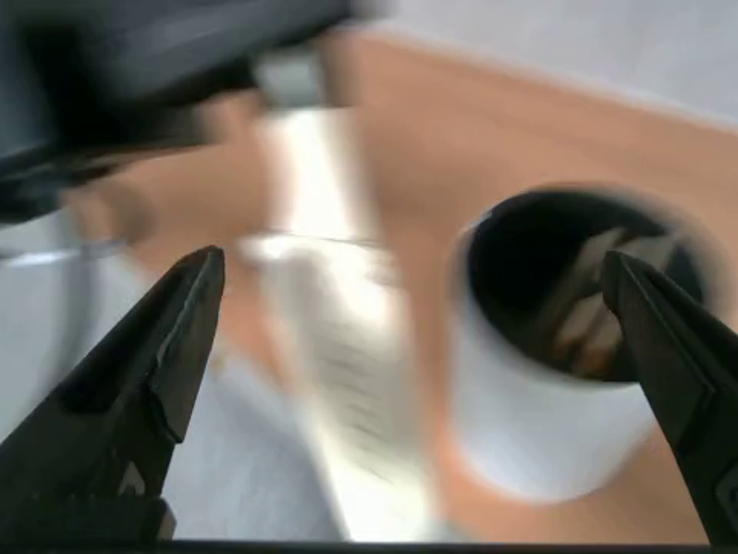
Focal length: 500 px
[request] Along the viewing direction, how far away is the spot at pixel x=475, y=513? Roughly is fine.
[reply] Approx. 16 inches
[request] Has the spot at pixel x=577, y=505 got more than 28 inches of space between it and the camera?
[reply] No
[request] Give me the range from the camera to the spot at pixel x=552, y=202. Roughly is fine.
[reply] Approx. 12 inches
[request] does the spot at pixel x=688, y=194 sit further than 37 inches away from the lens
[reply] No
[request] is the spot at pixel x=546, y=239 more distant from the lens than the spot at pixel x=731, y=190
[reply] No
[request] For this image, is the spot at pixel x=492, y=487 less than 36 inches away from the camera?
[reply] Yes
